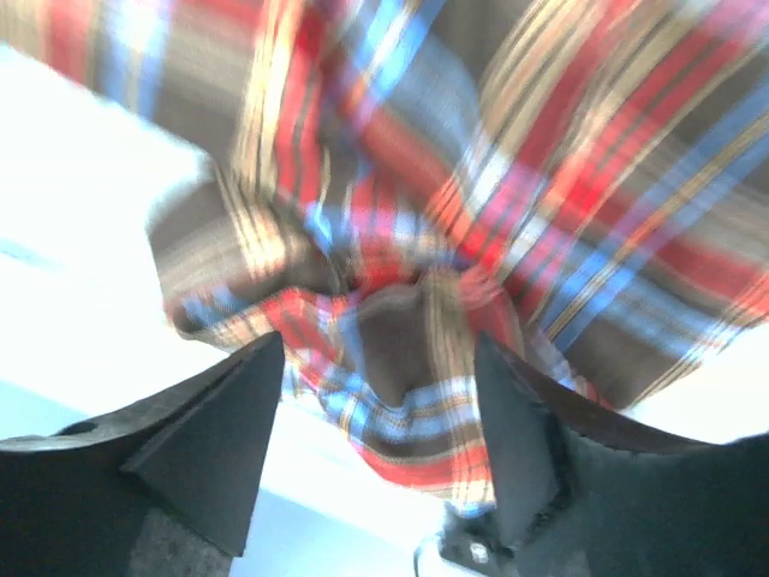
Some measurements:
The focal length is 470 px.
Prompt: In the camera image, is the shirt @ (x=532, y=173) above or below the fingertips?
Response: In the camera image, the shirt @ (x=532, y=173) is above the fingertips.

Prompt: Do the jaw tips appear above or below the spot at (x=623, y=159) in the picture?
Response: In the picture, the jaw tips are below the spot at (x=623, y=159).

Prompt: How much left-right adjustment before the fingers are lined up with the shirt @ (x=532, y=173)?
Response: 6.1 cm right, more or less.

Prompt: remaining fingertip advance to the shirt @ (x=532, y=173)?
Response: 7.6 cm along the approach axis.

